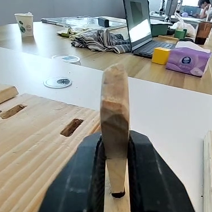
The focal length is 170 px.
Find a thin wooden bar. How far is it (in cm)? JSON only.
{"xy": [116, 107], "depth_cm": 7.5}
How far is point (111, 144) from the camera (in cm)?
8.6
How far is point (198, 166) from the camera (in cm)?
20.5
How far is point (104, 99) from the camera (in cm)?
7.6
